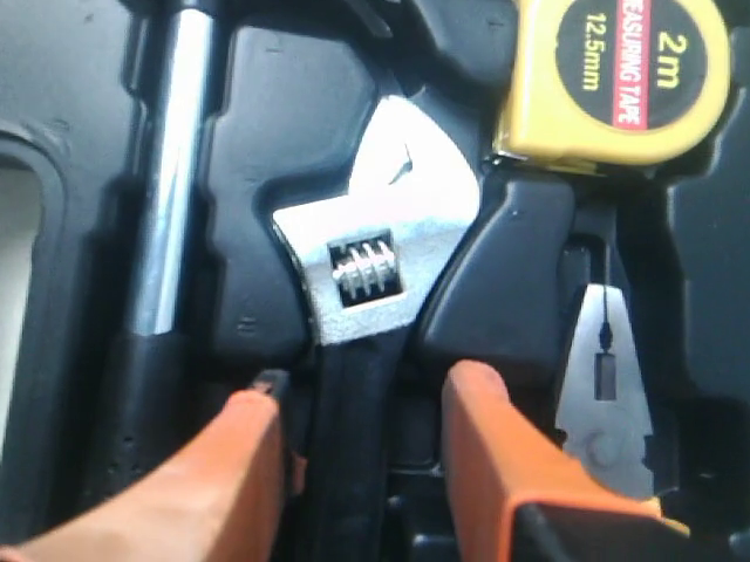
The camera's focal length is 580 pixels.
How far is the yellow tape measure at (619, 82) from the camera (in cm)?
15.0
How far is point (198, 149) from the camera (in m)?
0.139
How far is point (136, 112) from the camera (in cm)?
13.5
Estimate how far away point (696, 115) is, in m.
0.150
